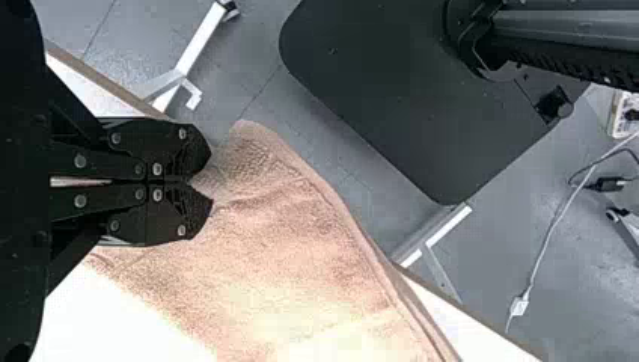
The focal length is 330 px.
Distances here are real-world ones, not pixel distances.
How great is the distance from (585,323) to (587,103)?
1197 millimetres

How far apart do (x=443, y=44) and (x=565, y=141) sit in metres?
0.81

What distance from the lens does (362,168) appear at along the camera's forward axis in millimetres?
1161

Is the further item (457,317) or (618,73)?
(618,73)

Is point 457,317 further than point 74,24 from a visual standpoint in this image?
No

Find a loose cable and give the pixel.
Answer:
(553, 227)

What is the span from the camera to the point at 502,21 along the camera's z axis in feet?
1.75

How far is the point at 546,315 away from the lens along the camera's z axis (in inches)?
62.13

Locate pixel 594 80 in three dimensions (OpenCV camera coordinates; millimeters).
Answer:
(335, -123, 403)

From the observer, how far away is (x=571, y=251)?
1402 millimetres

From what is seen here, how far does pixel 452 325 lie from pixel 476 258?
46.93 inches

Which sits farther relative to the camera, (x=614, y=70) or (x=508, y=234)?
(x=508, y=234)

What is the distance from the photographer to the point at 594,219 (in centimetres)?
133.1

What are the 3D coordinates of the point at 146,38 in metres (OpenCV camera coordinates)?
(-0.505, -0.401, 0.922)

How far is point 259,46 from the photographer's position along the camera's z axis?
0.95 m

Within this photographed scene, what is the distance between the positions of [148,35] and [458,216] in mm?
1133

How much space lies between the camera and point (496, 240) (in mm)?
1339

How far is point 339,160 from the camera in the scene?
3.741 feet
